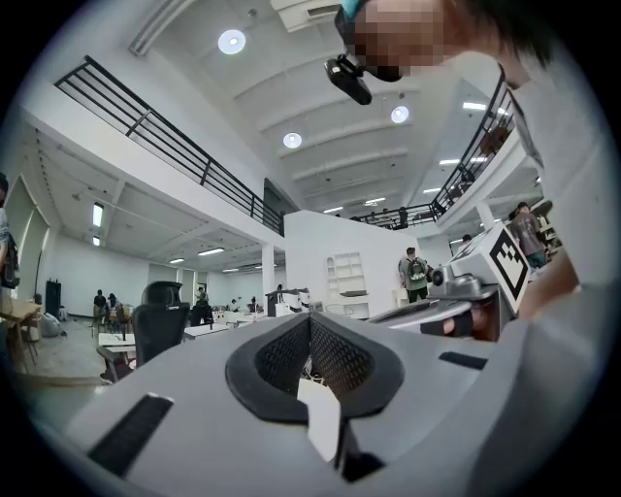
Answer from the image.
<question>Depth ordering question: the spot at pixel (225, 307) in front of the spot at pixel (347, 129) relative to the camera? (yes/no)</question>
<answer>No.</answer>
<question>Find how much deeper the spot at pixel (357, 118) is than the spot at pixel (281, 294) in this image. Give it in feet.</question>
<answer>3.3 ft.</answer>
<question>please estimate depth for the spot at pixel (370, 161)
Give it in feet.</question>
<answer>17.7 ft.</answer>
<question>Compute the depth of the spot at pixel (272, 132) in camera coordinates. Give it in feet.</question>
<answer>13.5 ft.</answer>
